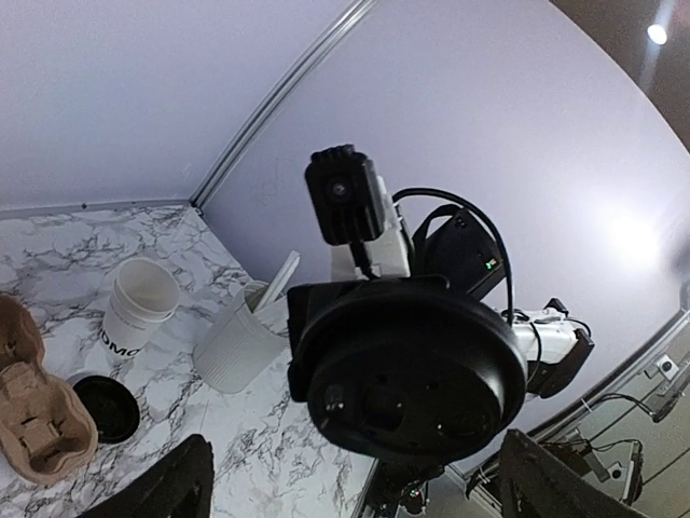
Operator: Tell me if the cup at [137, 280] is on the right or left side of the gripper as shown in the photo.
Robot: left
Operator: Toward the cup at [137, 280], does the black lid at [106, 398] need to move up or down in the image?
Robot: up
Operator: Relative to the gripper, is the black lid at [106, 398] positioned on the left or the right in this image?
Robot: left
